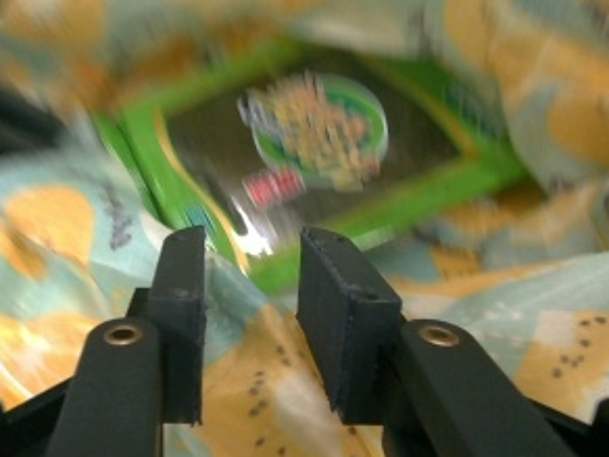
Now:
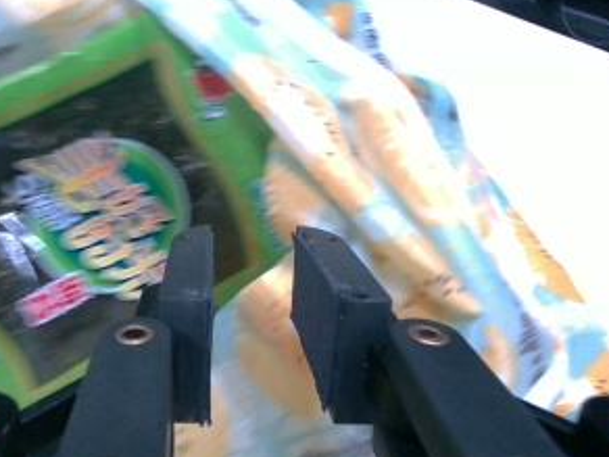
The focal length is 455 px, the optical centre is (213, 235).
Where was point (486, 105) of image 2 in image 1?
out of view
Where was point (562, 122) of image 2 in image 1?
out of view
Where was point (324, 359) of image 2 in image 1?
on the gripper
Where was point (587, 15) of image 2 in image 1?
out of view
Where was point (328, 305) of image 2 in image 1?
on the gripper
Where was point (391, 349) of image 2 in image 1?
on the gripper
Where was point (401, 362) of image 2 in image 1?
on the gripper
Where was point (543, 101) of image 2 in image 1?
out of view
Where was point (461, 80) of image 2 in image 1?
out of view
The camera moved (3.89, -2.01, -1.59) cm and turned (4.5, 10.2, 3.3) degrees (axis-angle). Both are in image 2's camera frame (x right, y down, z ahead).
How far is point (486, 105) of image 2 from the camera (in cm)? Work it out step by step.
In image 1: out of view, so can't triangulate
Depth ≈ 26.3 cm
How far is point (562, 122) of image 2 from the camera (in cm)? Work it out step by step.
In image 1: out of view, so can't triangulate
Depth ≈ 25.4 cm
